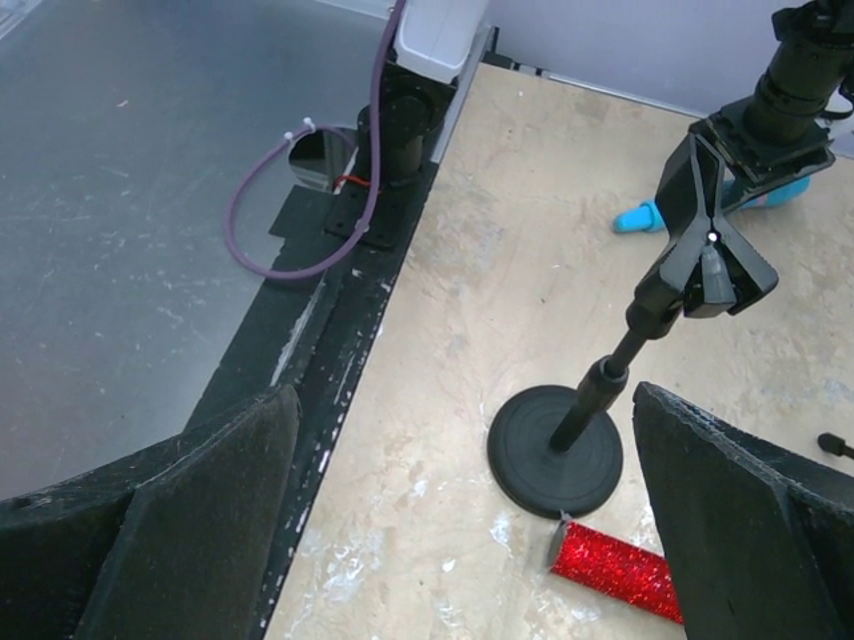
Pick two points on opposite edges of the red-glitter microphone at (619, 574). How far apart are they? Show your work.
Real span ≈ 3.8 cm
Opposite edges: (610, 596), (632, 545)
Span in pixels = √((632 − 610)² + (596 − 545)²) = 56 px
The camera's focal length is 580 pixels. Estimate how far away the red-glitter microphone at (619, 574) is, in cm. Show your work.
Distance from the camera = focal length × real span ÷ span in pixels = 580 × 3.8 ÷ 56 = 39.4 cm
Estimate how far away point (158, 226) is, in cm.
53.0
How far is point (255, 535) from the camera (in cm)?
12.0
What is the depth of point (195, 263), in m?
0.515
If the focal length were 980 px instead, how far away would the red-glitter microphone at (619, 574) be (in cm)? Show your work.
Distance from the camera = focal length × real span ÷ span in pixels = 980 × 3.8 ÷ 56 = 66.5 cm
